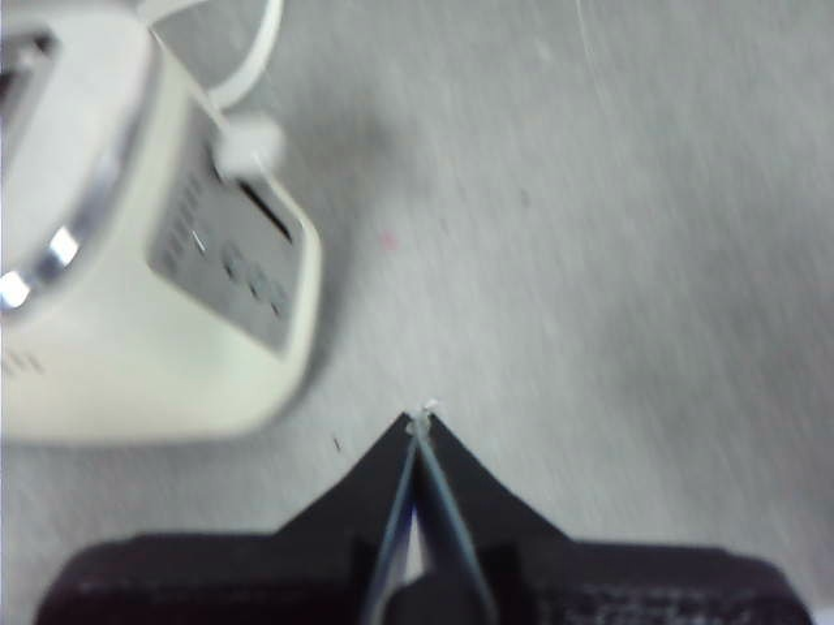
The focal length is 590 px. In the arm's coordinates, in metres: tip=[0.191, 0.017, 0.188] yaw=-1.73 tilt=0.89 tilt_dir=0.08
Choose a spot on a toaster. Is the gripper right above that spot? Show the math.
Toaster: at (145, 261)
Where the gripper would land: (528, 530)
Gap right in the image: about -0.117 m
Gap up in the image: about 0.078 m
Image right, in the arm's axes = (cos(yaw), sin(yaw)) = (cos(-1.73), sin(-1.73)) = (-0.159, -0.987)
Image up, in the arm's axes = (-sin(yaw), cos(yaw)) = (0.987, -0.159)
Move = gap right * image right + gap up * image up = -0.117 * (-0.159, -0.987) + 0.078 * (0.987, -0.159) = (0.096, 0.103) m
Target = tip + move = (0.191, 0.017) + (0.096, 0.103) = (0.287, 0.120) m
Length of the move = sqrt(0.096^2 + 0.103^2) = 0.141 m
Lined up (within 0.02 m)? 0.141 >= 0.02, so no
